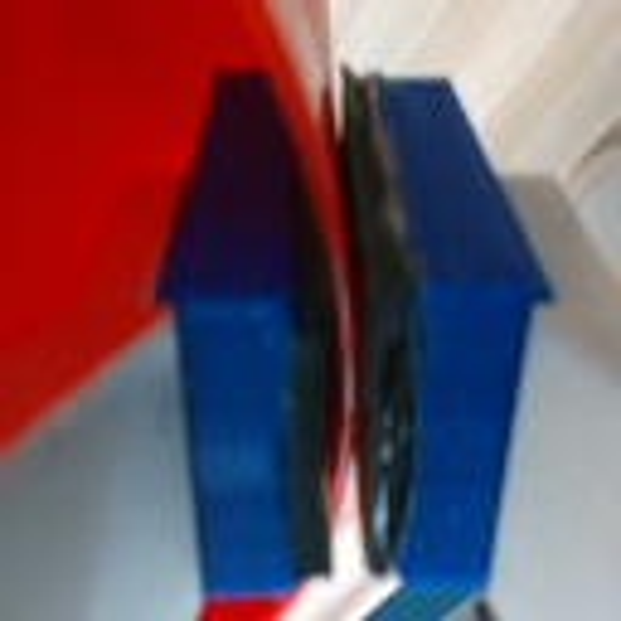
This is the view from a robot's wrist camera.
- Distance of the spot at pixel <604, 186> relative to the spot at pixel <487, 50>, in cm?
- 12.1 cm.
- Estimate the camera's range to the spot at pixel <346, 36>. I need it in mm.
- 358 mm.
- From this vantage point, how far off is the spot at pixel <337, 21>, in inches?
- 14.0 in.
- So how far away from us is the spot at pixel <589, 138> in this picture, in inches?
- 15.7 in.
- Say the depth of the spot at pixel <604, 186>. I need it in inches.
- 16.5 in.
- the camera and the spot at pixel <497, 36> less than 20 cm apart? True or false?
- False.
